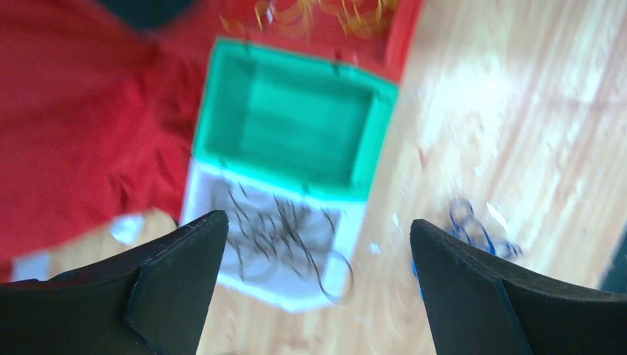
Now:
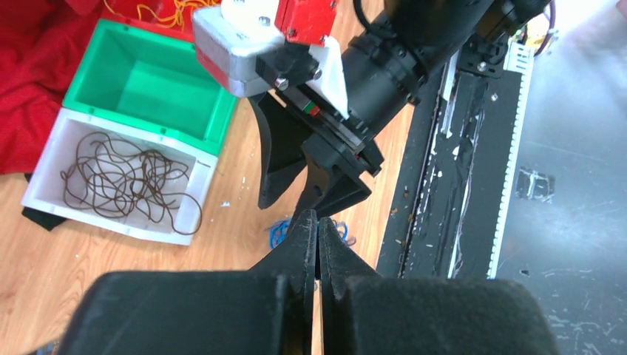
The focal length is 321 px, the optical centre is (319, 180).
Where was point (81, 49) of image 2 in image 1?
[198, 67]
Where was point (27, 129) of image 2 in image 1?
[165, 177]
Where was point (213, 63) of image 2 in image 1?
moved
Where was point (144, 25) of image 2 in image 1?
[267, 39]
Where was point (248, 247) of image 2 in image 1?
[402, 297]
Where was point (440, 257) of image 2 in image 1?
out of view
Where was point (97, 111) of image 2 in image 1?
[228, 163]
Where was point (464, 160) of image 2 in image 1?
out of view
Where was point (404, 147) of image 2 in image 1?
out of view
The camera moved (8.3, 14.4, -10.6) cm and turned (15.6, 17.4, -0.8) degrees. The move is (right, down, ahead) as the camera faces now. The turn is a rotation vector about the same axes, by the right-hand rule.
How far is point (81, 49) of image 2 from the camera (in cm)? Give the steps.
In image 1: (198, 67)
Lens distortion: small
With the camera's turn undone = (198, 67) rotated by (-15.6, -17.4, 0.8) degrees = (82, 145)
Parallax in y = 145 - 49 = 96 px
Pixels from centre = 145 - 180 = -35 px
Depth = (focal length · move down - pixels from centre · move ahead) / parallax = (321 · 14.4 - (-35) · (-10.6)) / 96 = (4622.4 - 371) / 96 = 4251.4 / 96 = 44.3 cm
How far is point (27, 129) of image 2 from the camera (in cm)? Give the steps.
In image 1: (165, 177)
Lens distortion: small
With the camera's turn undone = (165, 177) rotated by (-15.6, -17.4, 0.8) degrees = (8, 274)
Parallax in y = 274 - 129 = 145 px
Pixels from centre = 274 - 180 = 94 px
Depth = (focal length · move down - pixels from centre · move ahead) / parallax = (321 · 14.4 - 94 · (-10.6)) / 145 = (4622.4 - (-996.4)) / 145 = 5618.8 / 145 = 38.8 cm
